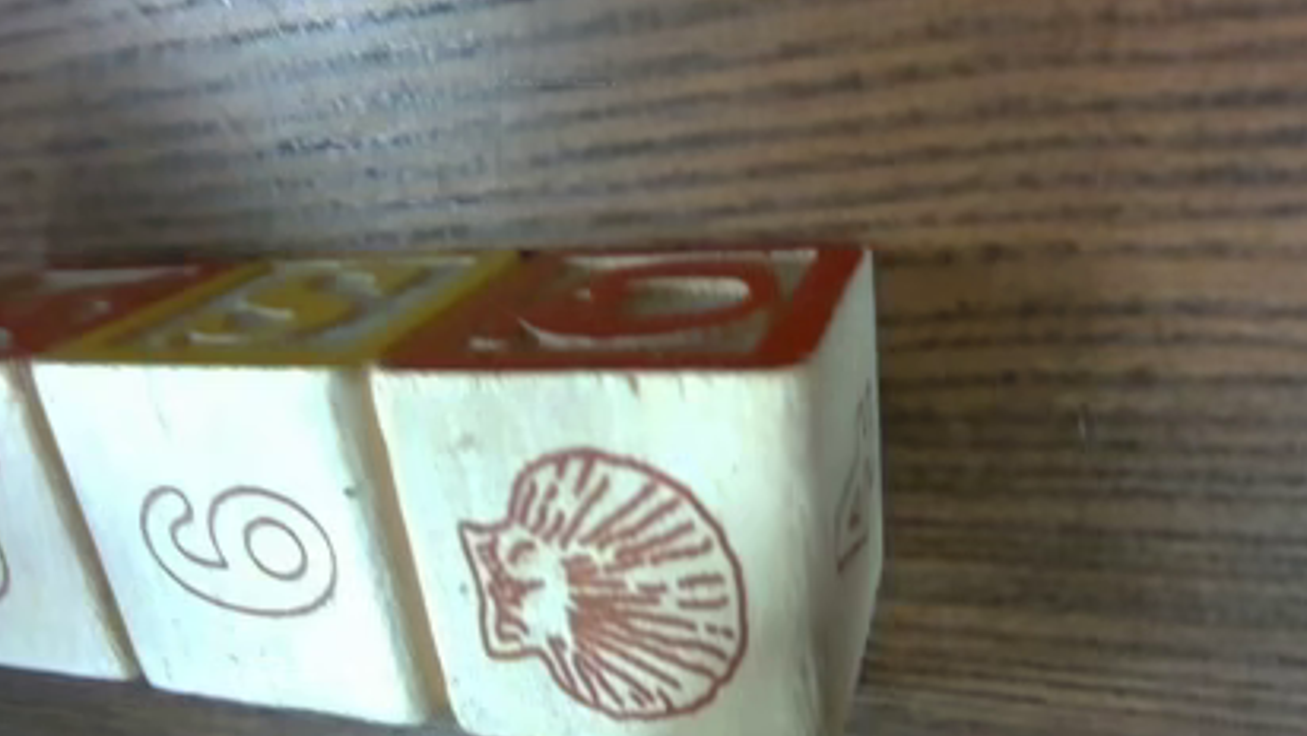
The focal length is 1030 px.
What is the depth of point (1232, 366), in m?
0.08
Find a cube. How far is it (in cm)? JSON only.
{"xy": [207, 398], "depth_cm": 7.2}
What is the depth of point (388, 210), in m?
0.10
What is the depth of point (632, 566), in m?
0.07
